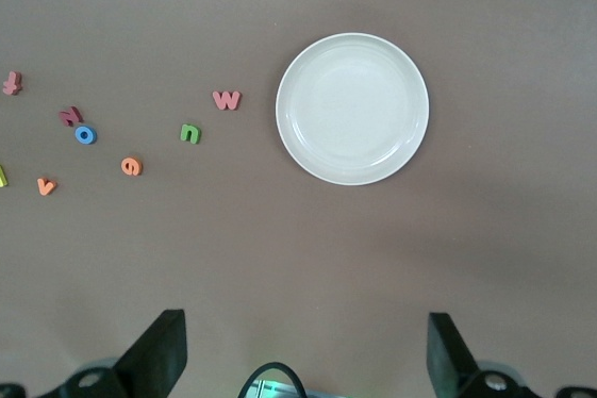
vertical offset, wrist-cam image, gripper line to the beige plate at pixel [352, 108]
Reply in plain English.
The beige plate is 10.0 centimeters up.
How far must the arm move sideways so the gripper is aligned with the beige plate? Reply in plain English.
3.5 centimeters to the right, roughly.
How far in front of the tool tip does the beige plate sit along the approach axis, ignoring sideways offset? Reply in plain English.
The beige plate is 40.5 centimeters ahead.
